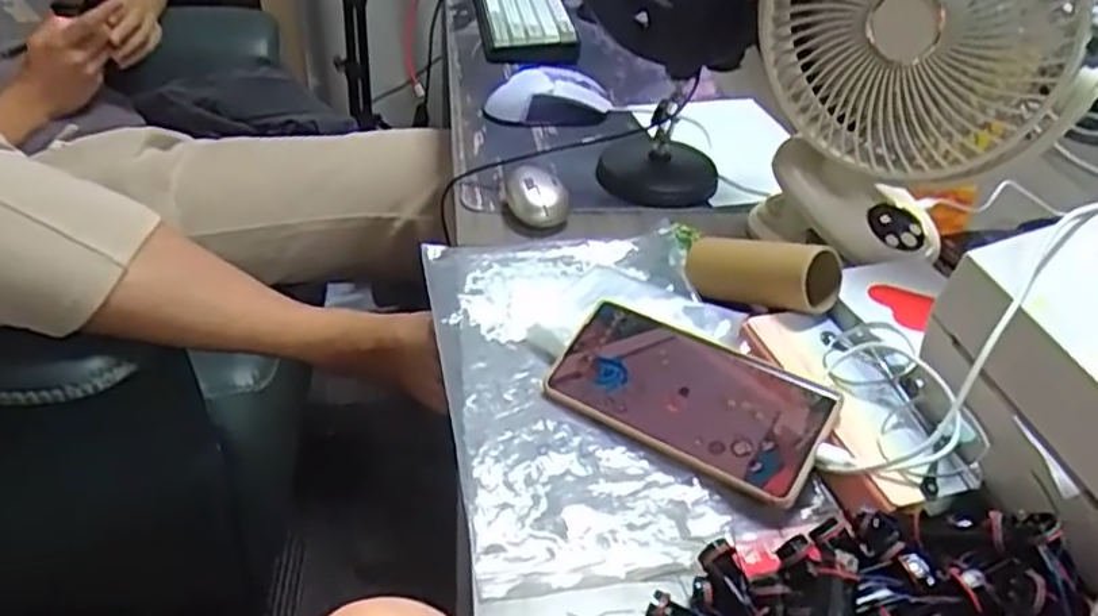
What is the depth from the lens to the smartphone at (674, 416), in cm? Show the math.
Edge pixels: (571, 338), (815, 454)
True size across the line of sight ≈ 15.8 cm
Size in pixels = √((815 − 571)² + (454 − 338)²) = 270 px
Focal length ≈ 830 px
Distance = focal length × true size ÷ size in pixels = 830 × 15.8 ÷ 270 = 48.6 cm
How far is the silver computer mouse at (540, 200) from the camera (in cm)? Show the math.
Edge pixels: (504, 198), (569, 198)
True size across the line of sight ≈ 5.3 cm
Size in pixels = 569 − 504 = 65 px
Distance = focal length × true size ÷ size in pixels = 830 × 5.3 ÷ 65 = 67.7 cm
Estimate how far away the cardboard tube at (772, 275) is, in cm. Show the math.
Edge pixels: (684, 268), (841, 281)
True size across the line of sight ≈ 10.7 cm
Size in pixels = √((841 − 684)² + (281 − 268)²) = 158 px
Distance = focal length × true size ÷ size in pixels = 830 × 10.7 ÷ 158 = 56.2 cm
